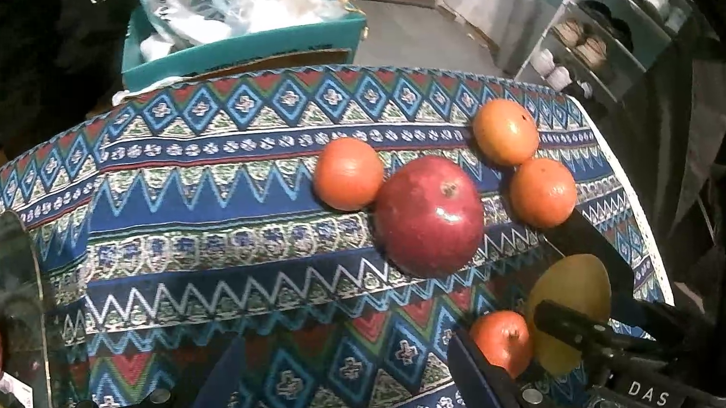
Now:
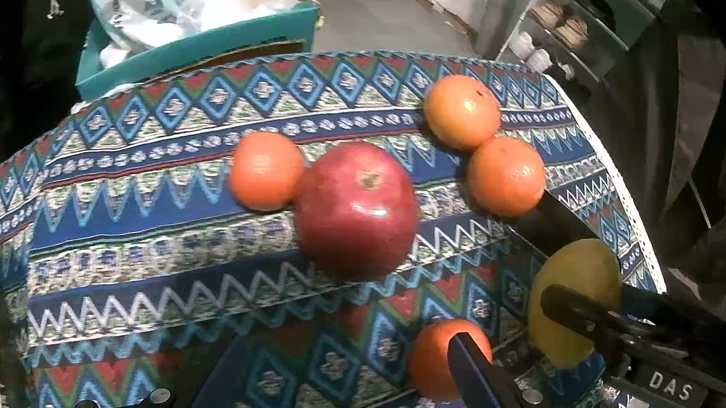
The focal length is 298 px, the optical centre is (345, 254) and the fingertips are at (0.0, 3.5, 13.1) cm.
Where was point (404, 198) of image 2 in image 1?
[476, 208]
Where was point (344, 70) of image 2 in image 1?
[403, 85]
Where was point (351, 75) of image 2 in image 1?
[410, 91]
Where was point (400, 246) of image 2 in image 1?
[471, 248]
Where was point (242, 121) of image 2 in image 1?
[314, 125]
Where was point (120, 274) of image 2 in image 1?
[199, 262]
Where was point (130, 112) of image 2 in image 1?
[198, 103]
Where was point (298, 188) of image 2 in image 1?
[383, 192]
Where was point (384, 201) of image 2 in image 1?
[462, 209]
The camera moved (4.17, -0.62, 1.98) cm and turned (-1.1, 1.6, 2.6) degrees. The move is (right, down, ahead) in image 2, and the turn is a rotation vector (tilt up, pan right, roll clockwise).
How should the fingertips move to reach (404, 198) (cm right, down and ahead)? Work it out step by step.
Same point in image 1: (476, 208)
Lens distortion: too large to triangulate
Estimated depth ≈ 14.4 cm
Right of the camera = (x − centre x) × depth / focal length = (404 − 345) × 14.4 / 298 = 2.9 cm
Down from the camera = (y − centre y) × depth / focal length = (198 − 254) × 14.4 / 298 = -2.7 cm
From the fingertips = (right, down, depth) − fingertips = (2.9, -2.7, 14.4) − (0.0, 3.5, 13.1) = (2.9, -6.2, 1.3) cm
Is that point where the fingertips would close? no
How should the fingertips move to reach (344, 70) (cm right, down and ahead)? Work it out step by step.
Same point in image 1: (403, 85)
Lens distortion: too large to triangulate
Estimated depth ≈ 22.1 cm
Right of the camera ≈ -0.1 cm
Down from the camera ≈ -15.8 cm
From the fingertips = (right, down, depth) − fingertips = (-0.1, -15.8, 22.1) − (0.0, 3.5, 13.1) = (-0.1, -19.3, 9.0) cm
Is that point where the fingertips would close? no
